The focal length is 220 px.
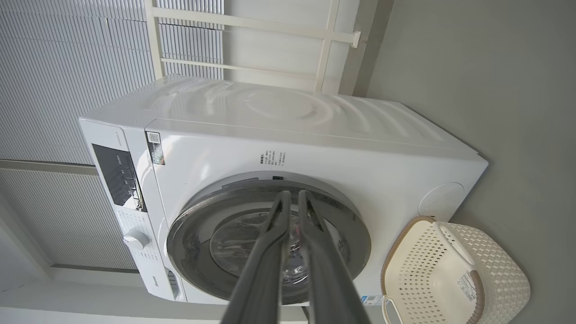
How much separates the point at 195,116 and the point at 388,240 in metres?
0.566

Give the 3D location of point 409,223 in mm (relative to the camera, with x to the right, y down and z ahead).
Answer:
(305, 109, 541)

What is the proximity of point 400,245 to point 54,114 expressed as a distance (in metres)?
2.107

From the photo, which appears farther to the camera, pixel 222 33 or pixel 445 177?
pixel 222 33

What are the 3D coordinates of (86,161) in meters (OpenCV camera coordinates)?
(-1.482, -0.136, 1.598)

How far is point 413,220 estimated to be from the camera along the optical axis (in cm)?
52.3

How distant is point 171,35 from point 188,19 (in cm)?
16.2

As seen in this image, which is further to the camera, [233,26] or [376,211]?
[233,26]

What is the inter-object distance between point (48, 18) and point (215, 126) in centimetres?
150.9

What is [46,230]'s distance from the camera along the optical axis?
6.511ft

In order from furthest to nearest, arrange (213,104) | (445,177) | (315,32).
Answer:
(315,32)
(213,104)
(445,177)

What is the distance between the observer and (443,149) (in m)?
0.492

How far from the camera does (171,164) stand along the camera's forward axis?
434mm

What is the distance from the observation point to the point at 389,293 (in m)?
0.616

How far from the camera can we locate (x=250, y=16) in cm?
117.8

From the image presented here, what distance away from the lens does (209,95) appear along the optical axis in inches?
23.77

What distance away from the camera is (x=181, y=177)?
45.1 centimetres

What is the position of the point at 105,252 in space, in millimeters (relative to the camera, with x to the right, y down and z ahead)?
(-1803, 723, 2159)

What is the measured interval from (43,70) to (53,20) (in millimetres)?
321

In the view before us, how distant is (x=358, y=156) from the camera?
44.0 cm

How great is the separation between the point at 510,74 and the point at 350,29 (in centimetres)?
100.7

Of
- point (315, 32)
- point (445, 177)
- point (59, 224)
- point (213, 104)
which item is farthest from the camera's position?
point (59, 224)
